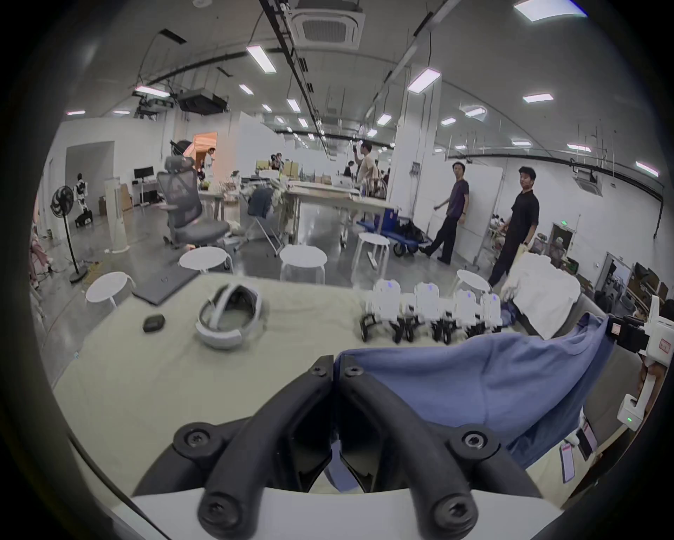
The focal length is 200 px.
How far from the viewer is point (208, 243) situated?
1.513 meters

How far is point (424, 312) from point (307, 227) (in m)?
3.229

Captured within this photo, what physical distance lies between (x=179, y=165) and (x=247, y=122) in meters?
5.553

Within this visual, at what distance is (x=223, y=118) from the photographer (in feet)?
15.081

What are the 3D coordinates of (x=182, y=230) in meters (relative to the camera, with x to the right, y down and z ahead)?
(-1.406, -0.359, 1.436)

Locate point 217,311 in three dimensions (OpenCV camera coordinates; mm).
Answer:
(-359, 126, 521)

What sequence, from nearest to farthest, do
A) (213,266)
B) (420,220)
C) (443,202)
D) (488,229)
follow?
(213,266) → (488,229) → (443,202) → (420,220)

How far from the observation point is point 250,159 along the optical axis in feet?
19.137

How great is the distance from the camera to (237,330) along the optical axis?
524 millimetres

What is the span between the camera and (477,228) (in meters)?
2.836

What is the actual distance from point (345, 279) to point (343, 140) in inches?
252.02

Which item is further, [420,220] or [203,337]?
[420,220]

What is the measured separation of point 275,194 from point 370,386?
210.4 centimetres

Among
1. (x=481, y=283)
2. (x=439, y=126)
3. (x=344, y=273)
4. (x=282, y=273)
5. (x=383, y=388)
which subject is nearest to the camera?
(x=383, y=388)

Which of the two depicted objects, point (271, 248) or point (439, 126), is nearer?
point (271, 248)

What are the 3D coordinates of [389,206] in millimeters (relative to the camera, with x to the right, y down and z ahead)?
(561, -686, 2026)

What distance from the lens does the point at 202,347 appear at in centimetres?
49.5

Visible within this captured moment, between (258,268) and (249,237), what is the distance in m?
0.854

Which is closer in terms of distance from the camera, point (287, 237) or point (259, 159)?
point (287, 237)

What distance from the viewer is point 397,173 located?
17.030 ft

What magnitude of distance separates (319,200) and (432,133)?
5.123m

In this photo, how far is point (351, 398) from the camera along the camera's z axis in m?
0.075

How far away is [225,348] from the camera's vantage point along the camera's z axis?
51.7 cm
